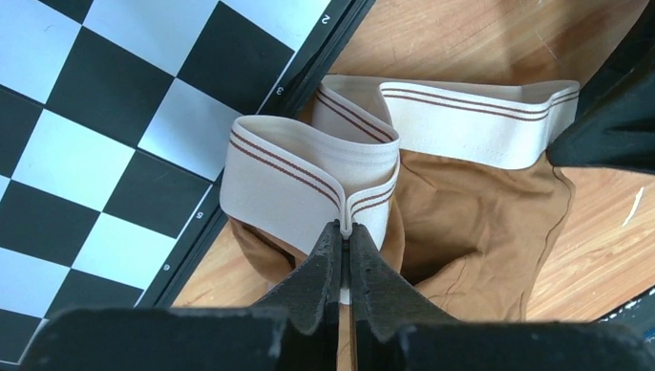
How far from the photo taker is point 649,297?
361mm

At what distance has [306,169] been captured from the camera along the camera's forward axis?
0.473ft

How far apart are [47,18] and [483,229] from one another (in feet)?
0.754

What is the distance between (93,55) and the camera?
160 mm

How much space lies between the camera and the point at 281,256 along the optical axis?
18.8cm

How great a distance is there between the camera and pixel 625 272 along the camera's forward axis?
13.14 inches

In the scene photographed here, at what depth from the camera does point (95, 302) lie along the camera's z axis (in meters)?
0.215

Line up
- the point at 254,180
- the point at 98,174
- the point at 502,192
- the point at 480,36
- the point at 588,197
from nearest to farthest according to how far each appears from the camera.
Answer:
1. the point at 254,180
2. the point at 98,174
3. the point at 480,36
4. the point at 502,192
5. the point at 588,197

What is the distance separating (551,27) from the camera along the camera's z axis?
0.214 meters

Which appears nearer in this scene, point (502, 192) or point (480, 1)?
point (480, 1)

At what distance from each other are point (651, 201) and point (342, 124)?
0.271 meters

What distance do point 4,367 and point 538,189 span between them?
1.006 ft

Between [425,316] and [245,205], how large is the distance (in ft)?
0.335

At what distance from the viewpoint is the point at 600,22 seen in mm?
218

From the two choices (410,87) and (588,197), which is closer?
(410,87)

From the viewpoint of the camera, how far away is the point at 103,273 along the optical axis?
0.681ft

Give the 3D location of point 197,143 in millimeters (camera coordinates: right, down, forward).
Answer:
(-57, -18, 185)

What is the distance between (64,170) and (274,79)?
9.7 centimetres

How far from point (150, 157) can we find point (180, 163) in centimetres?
1.3

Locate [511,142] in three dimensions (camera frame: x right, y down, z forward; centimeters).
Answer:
(9.4, -2.2, 20.5)

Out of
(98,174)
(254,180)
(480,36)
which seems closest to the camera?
(254,180)

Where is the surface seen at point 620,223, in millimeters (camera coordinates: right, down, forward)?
(224, 29, 302)

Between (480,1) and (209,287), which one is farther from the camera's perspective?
(209,287)
